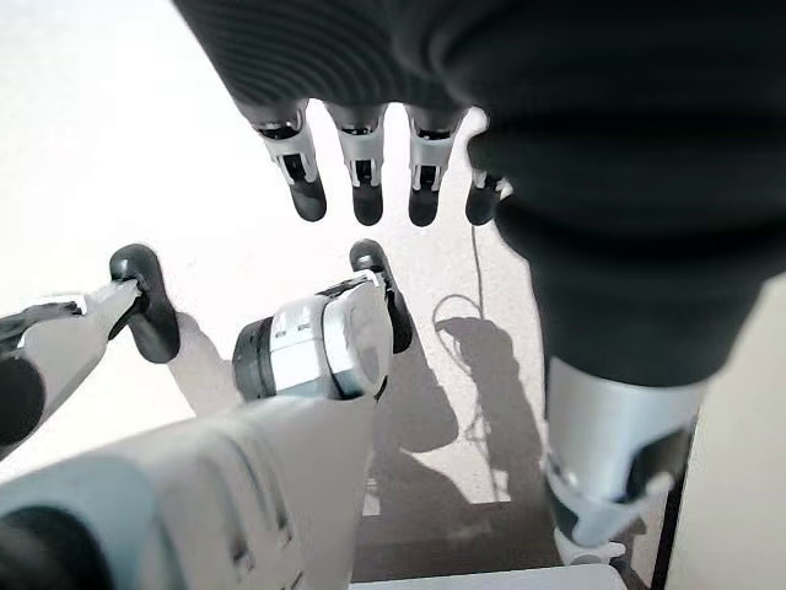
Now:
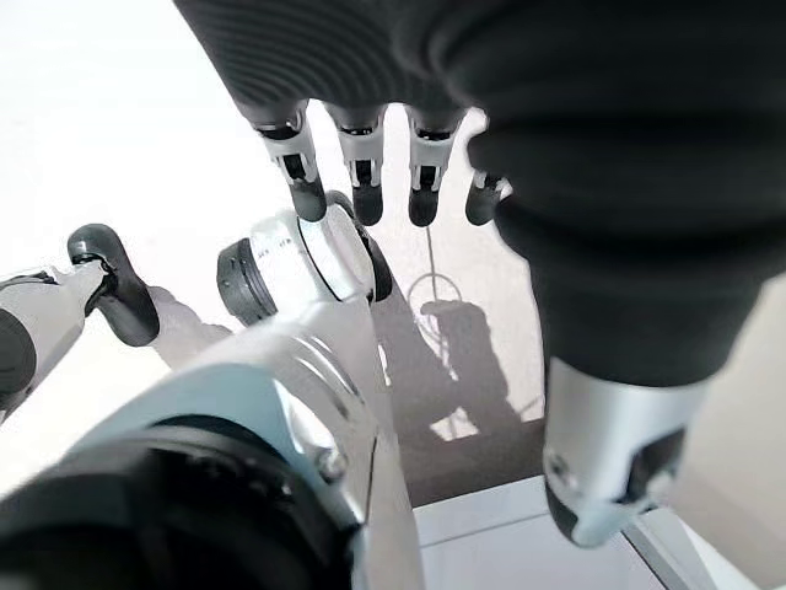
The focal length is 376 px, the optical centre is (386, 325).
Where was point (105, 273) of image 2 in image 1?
[138, 294]
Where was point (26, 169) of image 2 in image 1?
[85, 186]
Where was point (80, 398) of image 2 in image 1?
[96, 406]
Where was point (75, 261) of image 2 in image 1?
[115, 277]
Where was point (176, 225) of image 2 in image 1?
[212, 255]
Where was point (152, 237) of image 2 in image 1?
[189, 264]
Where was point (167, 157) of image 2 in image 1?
[215, 192]
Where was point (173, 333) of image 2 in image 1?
[190, 356]
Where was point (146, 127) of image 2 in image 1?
[200, 162]
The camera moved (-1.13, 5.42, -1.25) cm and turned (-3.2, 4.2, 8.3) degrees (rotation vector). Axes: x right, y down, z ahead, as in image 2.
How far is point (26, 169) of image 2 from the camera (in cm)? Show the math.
Match in image 1: (85, 186)
Lens distortion: small
Without the rotation = (85, 186) rotated by (3.2, -4.2, -8.3) degrees = (9, 203)
Shift in y = 203 - 169 = 34 px
Pixels from centre = 203 - 325 = -122 px
Depth = (focal length * move down - pixels from centre * move ahead) / shift = (376 * 5.42 - (-122) * (-1.25)) / 34 = (2037.92 - 152.5) / 34 = 1885.42 / 34 = 55.5 cm
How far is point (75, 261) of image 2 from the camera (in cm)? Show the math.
Match in image 1: (115, 277)
Lens distortion: small
Without the rotation = (115, 277) rotated by (3.2, -4.2, -8.3) degrees = (63, 297)
Shift in y = 297 - 261 = 36 px
Pixels from centre = 297 - 325 = -28 px
Depth = (focal length * move down - pixels from centre * move ahead) / shift = (376 * 5.42 - (-28) * (-1.25)) / 36 = (2037.92 - 35) / 36 = 2002.92 / 36 = 55.6 cm
